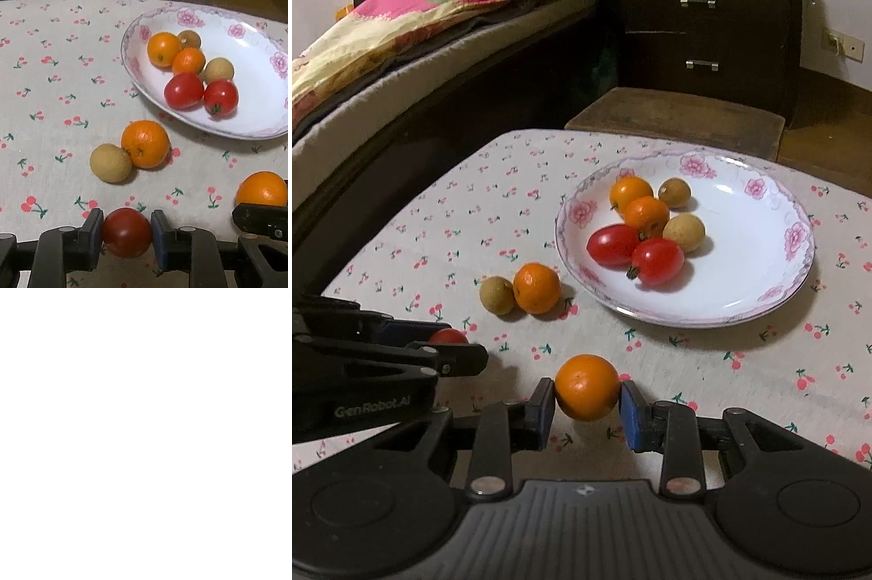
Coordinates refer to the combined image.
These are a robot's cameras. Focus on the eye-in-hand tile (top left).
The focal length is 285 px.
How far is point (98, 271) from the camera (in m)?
0.169
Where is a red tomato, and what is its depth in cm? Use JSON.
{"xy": [126, 232], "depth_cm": 13.9}
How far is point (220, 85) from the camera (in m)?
0.225
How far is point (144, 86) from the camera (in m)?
0.225
